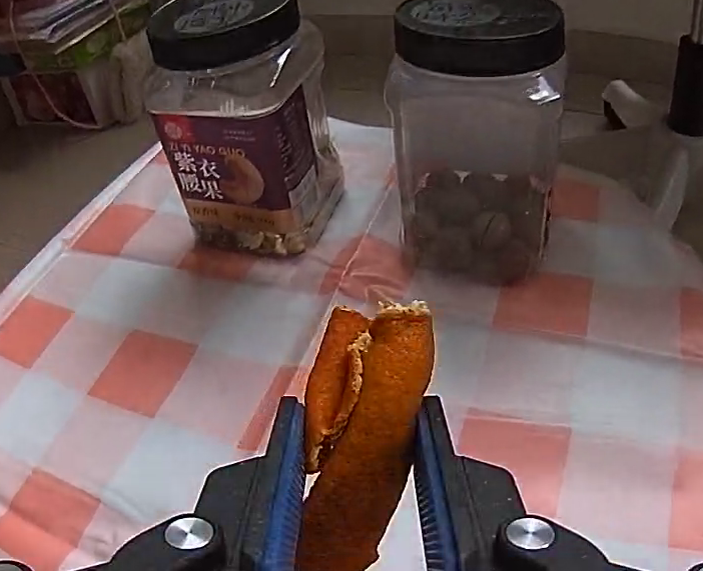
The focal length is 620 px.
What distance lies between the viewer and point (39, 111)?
1255mm

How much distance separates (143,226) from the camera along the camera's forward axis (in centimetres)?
46.7

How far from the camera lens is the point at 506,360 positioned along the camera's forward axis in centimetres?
33.1

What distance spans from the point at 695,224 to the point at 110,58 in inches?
43.09

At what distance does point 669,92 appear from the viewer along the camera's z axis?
1045mm

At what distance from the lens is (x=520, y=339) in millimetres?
340

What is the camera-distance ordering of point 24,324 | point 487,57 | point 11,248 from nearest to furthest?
point 487,57
point 24,324
point 11,248

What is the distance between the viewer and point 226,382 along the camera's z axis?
347 millimetres

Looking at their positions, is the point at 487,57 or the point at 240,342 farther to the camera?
the point at 240,342

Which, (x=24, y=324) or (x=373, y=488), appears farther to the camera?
(x=24, y=324)

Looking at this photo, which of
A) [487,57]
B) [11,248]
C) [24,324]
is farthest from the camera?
[11,248]

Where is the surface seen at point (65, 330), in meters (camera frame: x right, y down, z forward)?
(-0.198, 0.032, 0.396)

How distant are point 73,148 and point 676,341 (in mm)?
1185

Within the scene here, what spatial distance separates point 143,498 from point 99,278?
0.633 feet

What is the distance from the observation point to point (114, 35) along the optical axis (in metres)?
1.111

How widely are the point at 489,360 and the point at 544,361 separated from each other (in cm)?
3.1

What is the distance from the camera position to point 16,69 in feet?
3.656

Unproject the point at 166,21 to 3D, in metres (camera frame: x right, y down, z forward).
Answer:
(-0.111, -0.157, 0.333)

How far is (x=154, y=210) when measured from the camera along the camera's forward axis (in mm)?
480

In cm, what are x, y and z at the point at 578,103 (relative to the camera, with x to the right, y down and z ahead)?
(40.9, -32.8, 103.1)

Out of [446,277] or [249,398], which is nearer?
[249,398]

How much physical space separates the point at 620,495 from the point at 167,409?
246 mm

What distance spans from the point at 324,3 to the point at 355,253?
38.99 inches
